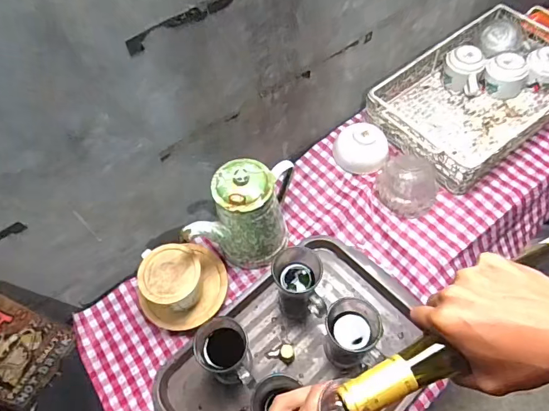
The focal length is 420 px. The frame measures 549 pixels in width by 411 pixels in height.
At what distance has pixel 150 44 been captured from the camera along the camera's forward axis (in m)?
0.498

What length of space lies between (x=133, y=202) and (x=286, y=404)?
0.441 m

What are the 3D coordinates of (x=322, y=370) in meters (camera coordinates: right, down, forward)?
(0.078, 0.270, 0.697)

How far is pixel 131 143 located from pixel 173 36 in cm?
16.5

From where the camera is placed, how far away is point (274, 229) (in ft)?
2.412

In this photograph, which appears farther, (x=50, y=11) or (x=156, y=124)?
(x=156, y=124)

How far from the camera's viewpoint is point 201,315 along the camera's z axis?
2.390ft

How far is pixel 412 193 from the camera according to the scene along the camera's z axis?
30.11 inches

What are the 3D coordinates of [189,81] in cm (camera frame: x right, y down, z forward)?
(-11.8, -17.1, 57.7)

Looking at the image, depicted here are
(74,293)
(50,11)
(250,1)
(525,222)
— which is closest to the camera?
(50,11)

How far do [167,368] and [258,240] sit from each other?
26.1 cm

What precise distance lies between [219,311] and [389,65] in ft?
1.972

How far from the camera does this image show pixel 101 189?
0.616m

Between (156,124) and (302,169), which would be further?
(302,169)

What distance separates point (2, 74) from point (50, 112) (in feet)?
0.223

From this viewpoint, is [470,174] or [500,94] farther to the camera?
[500,94]

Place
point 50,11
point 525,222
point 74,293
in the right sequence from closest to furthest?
point 50,11, point 74,293, point 525,222

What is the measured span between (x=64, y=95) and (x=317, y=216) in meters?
0.504

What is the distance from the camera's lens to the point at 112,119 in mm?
542

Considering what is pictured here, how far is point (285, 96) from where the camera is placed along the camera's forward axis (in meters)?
0.736

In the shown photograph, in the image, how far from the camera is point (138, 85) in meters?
0.532

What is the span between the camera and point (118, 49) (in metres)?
0.475

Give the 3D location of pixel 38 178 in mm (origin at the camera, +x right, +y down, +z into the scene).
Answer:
(-298, -34, 526)
